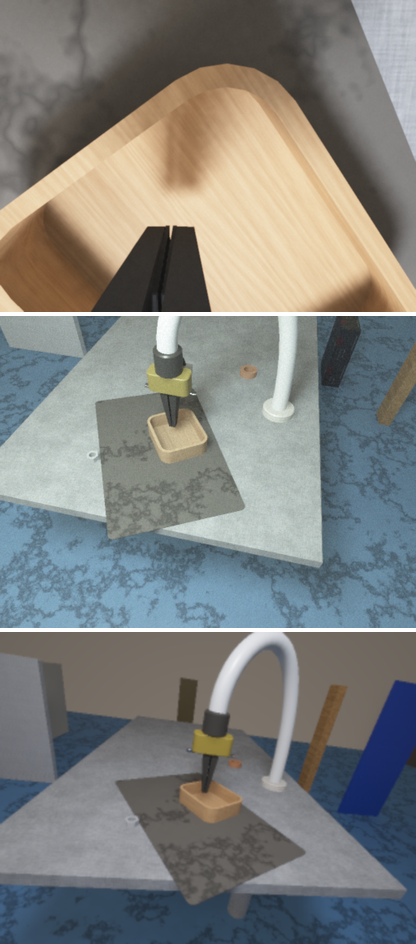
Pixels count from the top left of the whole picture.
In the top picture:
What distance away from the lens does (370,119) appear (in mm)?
140

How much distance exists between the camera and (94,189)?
14.3cm

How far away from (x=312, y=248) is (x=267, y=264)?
2.2 centimetres

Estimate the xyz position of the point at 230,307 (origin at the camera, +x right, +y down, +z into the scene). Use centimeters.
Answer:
(1.1, 7.3, 15.9)

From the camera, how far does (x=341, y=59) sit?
13.4 cm

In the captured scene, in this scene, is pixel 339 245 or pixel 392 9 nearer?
pixel 392 9

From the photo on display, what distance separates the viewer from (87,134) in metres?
0.140

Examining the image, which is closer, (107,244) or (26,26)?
(26,26)

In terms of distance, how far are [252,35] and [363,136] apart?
0.208 feet

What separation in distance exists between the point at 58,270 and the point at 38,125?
0.063 meters

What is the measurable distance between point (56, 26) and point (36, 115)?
1.45 inches

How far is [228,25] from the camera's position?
0.130m

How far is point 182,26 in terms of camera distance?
0.130m

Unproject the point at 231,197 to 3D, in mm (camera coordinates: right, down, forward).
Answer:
(10, 18, 145)

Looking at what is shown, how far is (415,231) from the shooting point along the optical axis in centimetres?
15.4

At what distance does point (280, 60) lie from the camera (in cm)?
13.3
